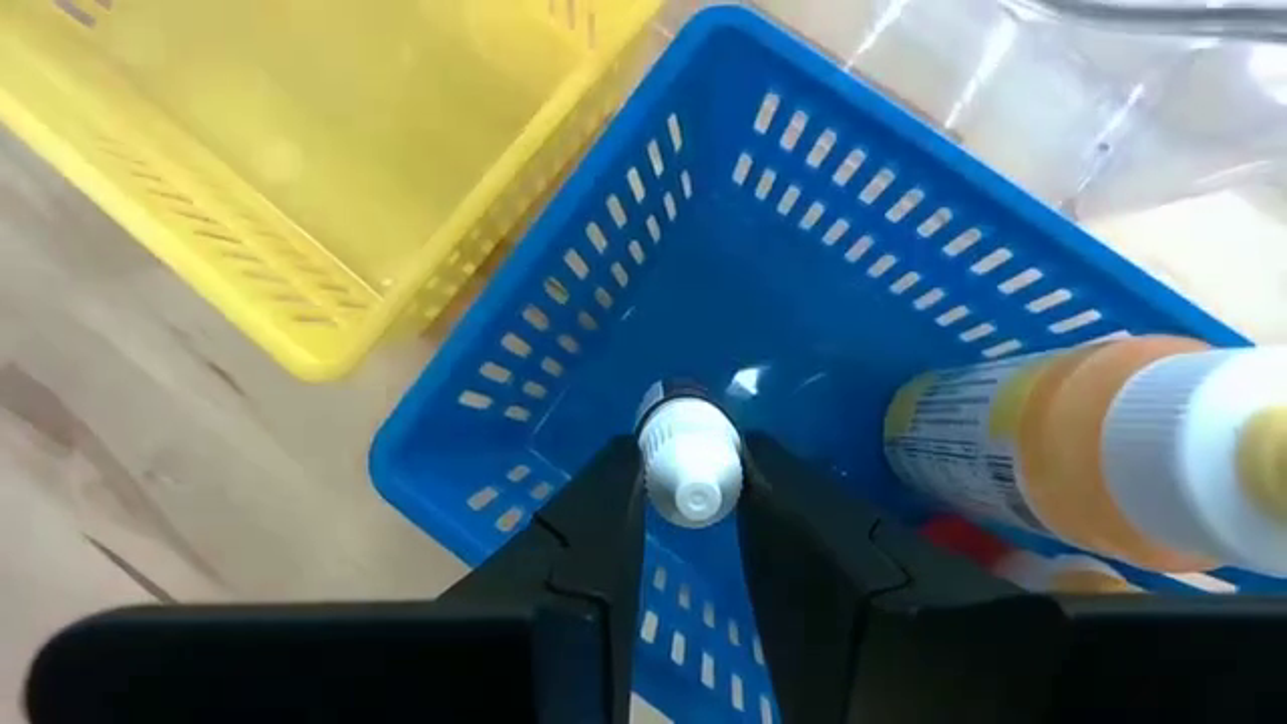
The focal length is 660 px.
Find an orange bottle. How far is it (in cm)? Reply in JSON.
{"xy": [1086, 435], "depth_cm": 9.4}
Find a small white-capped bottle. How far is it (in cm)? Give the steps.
Location: (688, 461)
Opposite edges: (642, 455), (741, 455)
Apparent size = 741 - 642 = 99 px
Actual size ≈ 1.5 cm
Distance = focal length · actual size / apparent size = 660 · 1.5 / 99 = 10.0 cm
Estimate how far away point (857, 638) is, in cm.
6.2
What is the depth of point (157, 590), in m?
0.173
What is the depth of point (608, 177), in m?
0.124
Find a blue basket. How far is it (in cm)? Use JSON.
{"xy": [845, 302], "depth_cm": 17.3}
